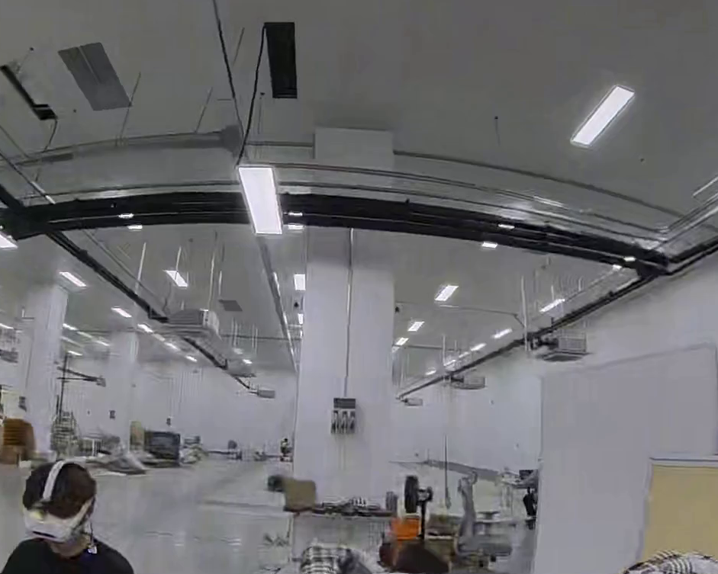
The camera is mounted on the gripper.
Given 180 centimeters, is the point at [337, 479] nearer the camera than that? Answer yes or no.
no
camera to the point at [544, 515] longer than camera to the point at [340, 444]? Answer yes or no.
no
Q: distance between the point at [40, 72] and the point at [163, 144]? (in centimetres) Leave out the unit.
210
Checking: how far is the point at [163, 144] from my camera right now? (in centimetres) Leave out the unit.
410
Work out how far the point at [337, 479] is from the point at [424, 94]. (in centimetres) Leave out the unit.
448
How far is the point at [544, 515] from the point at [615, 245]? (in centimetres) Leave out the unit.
403
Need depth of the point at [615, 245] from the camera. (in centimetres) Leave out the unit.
475
